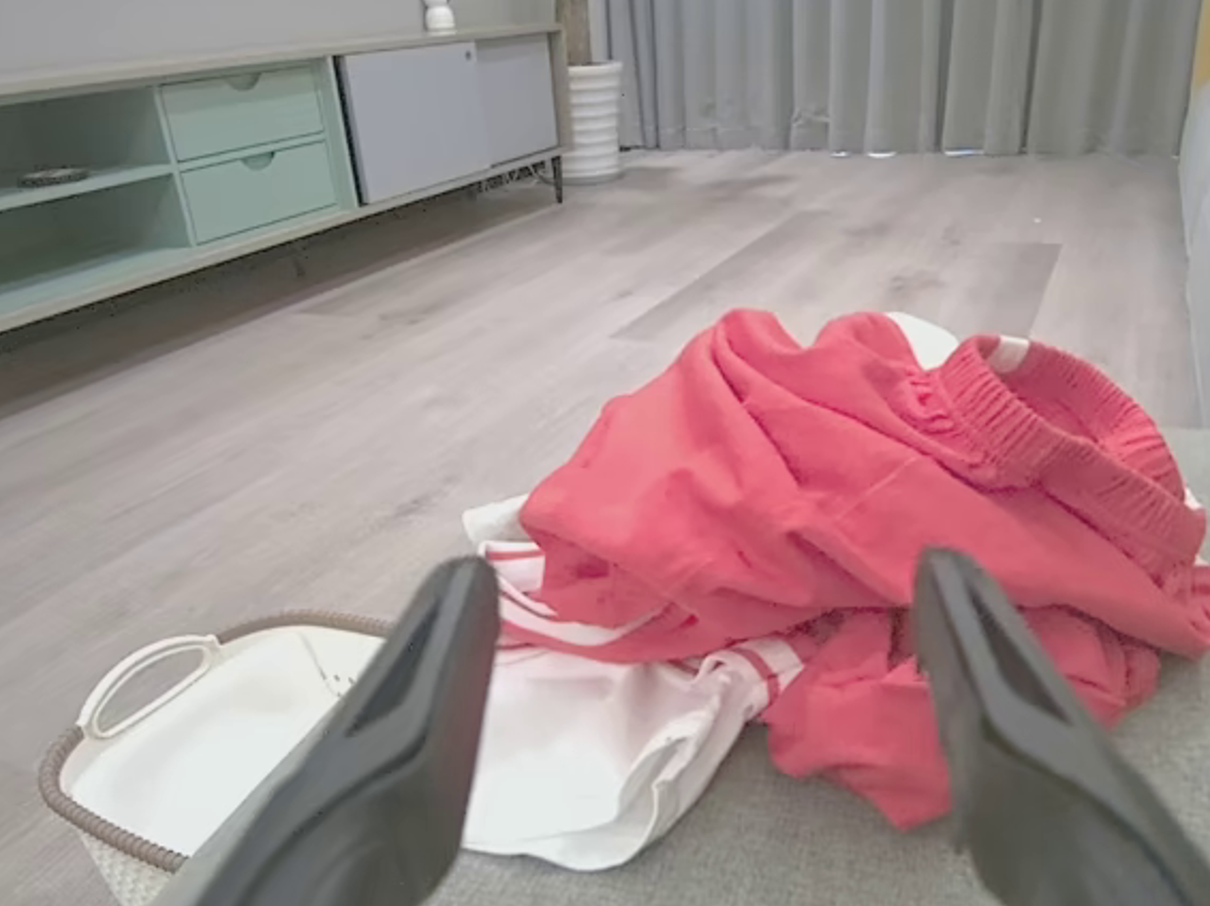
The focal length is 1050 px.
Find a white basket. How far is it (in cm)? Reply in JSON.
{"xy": [152, 772], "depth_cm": 72.4}
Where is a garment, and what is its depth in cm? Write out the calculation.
Location: (751, 498)
Edges: (780, 765), (980, 337)
Size in the image = √((980 - 780)² + (765 - 337)²) = 472 px
Real size ≈ 13.7 cm
Distance from the camera = focal length · real size / size in the image = 1050 · 13.7 / 472 = 30.5 cm
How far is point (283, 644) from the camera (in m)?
0.806
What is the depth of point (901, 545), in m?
0.276
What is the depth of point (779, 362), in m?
0.313
